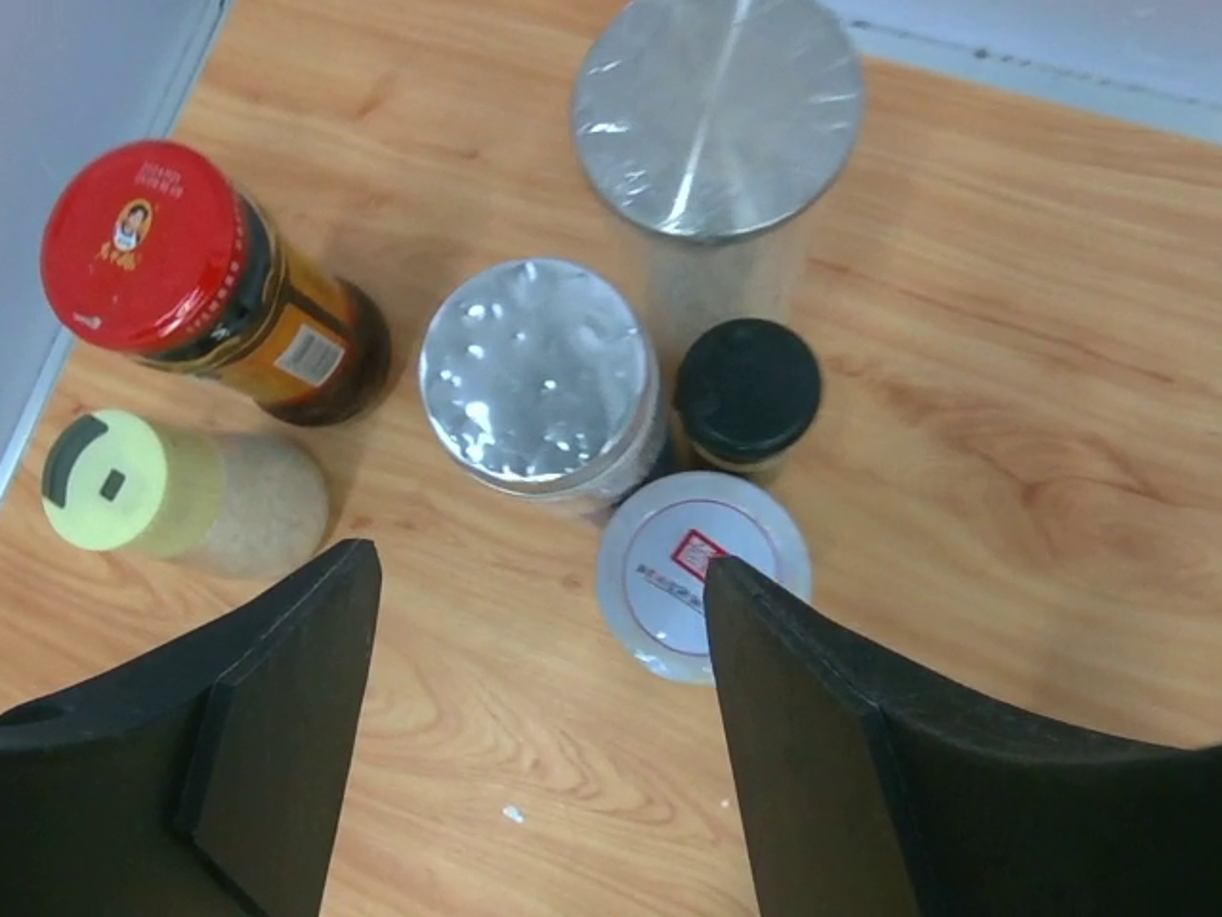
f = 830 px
**Question:** is the black cap seen at (749, 371) thinner than 4 inches across
A: No B: Yes
**Answer:** B: Yes

**Question:** Quick one: the silver-lidded jar seen at (541, 386) or the black cap seen at (749, 371), which is farther out from the camera?
A: the black cap B: the silver-lidded jar
**Answer:** A: the black cap

